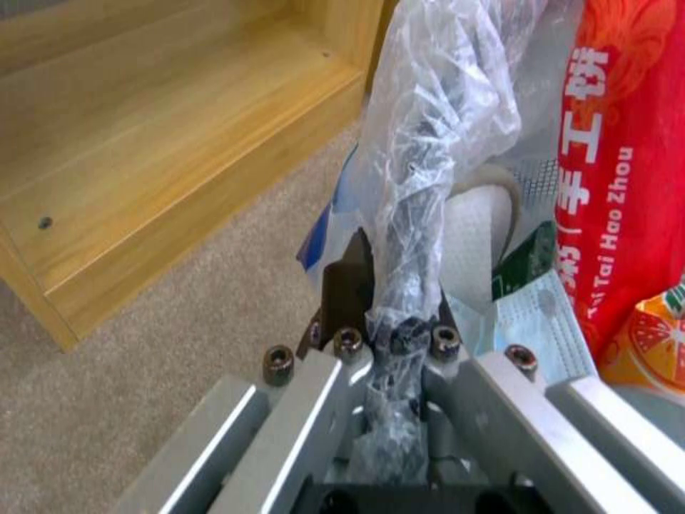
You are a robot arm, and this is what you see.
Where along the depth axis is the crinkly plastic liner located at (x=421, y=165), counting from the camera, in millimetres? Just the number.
113
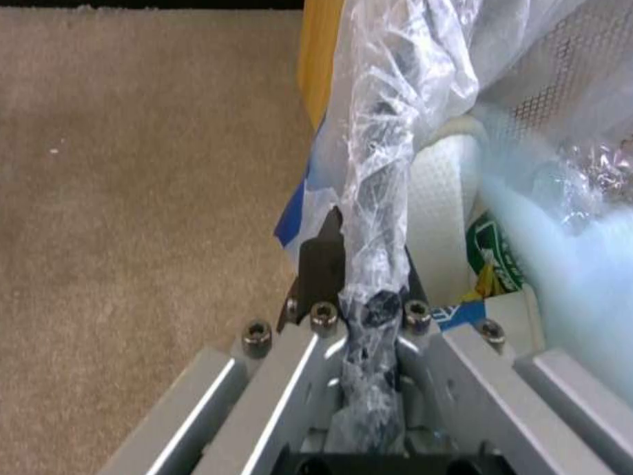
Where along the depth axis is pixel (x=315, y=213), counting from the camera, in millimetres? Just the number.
172
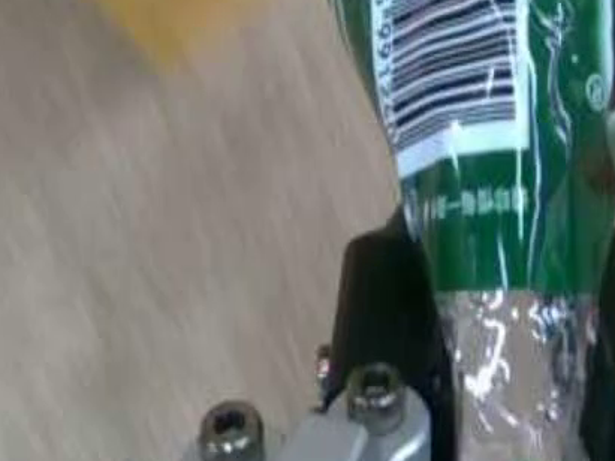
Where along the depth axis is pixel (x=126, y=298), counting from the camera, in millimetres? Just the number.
375
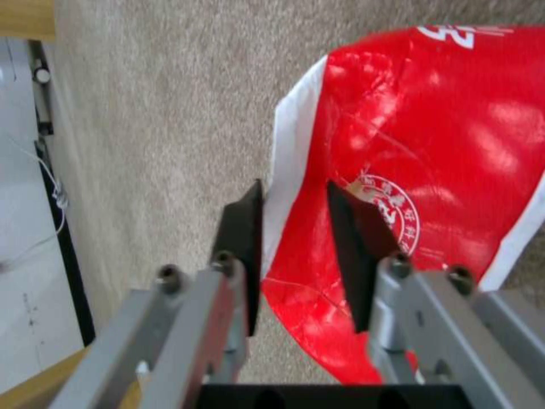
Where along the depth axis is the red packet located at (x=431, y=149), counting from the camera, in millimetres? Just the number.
122
